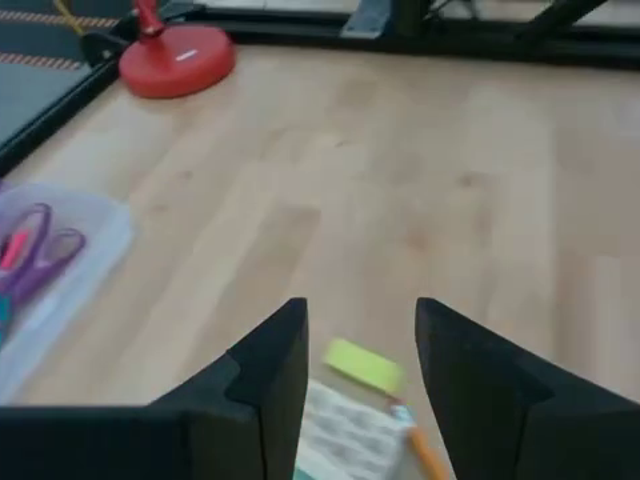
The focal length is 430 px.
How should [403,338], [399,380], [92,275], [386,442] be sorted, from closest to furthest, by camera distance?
[386,442] < [399,380] < [403,338] < [92,275]

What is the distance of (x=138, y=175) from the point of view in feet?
1.437

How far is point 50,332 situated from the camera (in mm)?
304

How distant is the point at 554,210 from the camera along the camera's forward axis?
354 mm

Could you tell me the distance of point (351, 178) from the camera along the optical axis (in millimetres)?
404

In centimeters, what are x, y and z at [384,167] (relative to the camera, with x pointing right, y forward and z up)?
(6.1, 41.0, 6.9)

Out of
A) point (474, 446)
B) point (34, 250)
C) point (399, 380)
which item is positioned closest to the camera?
point (474, 446)

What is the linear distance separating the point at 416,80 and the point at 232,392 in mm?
502

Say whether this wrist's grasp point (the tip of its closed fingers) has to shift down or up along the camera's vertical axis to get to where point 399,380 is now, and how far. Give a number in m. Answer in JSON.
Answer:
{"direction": "down", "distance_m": 0.069}

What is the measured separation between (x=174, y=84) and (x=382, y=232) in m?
0.330

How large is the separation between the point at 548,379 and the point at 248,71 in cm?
55.7

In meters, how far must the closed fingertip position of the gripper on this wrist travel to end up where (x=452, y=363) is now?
0.031

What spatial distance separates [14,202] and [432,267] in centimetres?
36.8

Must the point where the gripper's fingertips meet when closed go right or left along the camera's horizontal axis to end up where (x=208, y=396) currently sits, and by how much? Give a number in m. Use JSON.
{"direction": "left", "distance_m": 0.027}

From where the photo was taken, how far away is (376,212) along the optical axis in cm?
37.1

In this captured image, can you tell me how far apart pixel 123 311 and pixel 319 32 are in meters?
0.431

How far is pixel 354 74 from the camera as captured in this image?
0.524m

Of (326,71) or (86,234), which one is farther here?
(326,71)

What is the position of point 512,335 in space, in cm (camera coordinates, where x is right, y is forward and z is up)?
(12.9, 28.7, -6.4)

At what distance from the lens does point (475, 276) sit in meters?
0.320

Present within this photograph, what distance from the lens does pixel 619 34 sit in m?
0.492

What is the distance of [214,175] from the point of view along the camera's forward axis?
42.5cm

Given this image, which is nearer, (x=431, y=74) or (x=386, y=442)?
(x=386, y=442)

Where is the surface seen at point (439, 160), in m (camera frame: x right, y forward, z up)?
(0.113, 0.408, 0.075)

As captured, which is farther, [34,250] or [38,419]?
[34,250]

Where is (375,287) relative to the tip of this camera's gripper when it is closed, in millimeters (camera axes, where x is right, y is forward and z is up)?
(30, 213, -15)

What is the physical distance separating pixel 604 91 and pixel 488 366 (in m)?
0.508
